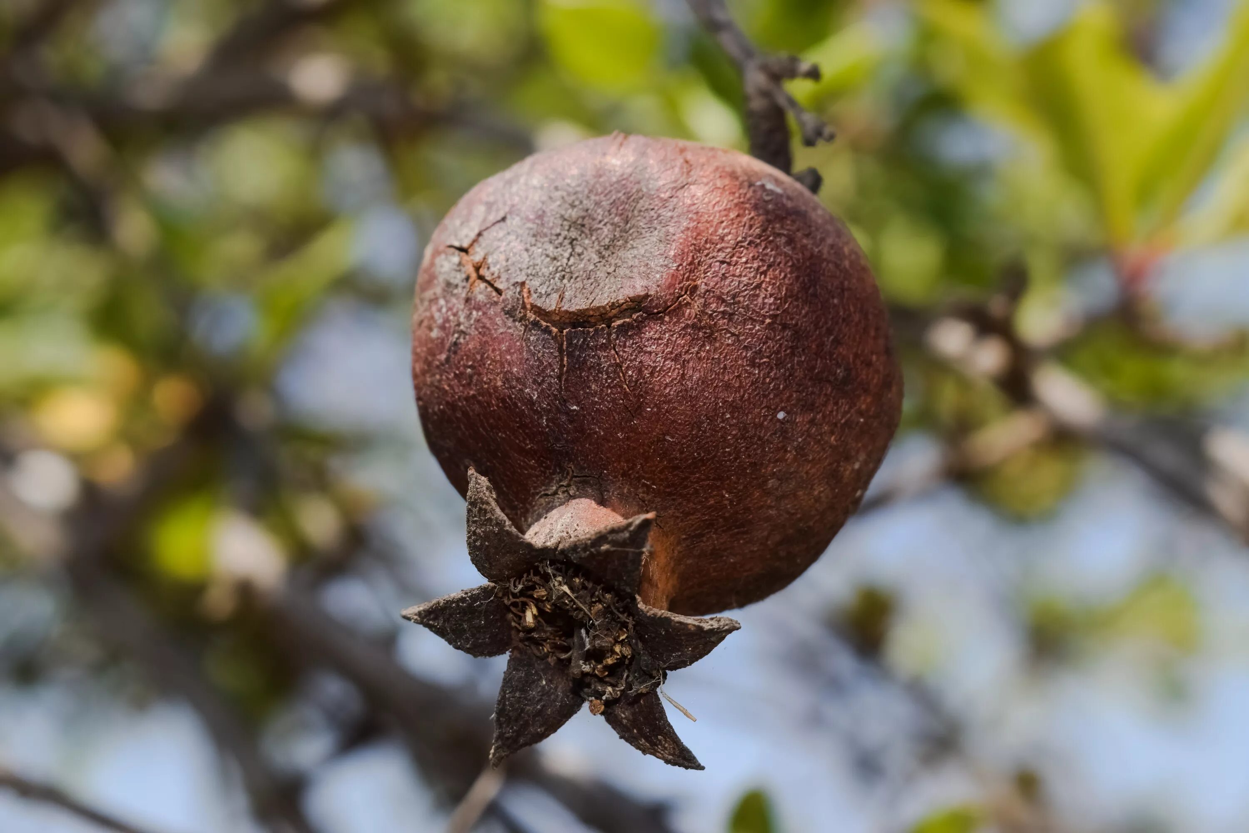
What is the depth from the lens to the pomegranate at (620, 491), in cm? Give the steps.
Opposite edges: (671, 138), (671, 765)
Physical size across the line of sight ≈ 7.8 cm
Size in the image = 765 - 138 = 627 px
Focal length ≈ 4970 px
Distance = focal length · physical size / size in the image = 4970 · 7.8 / 627 = 61.8 cm
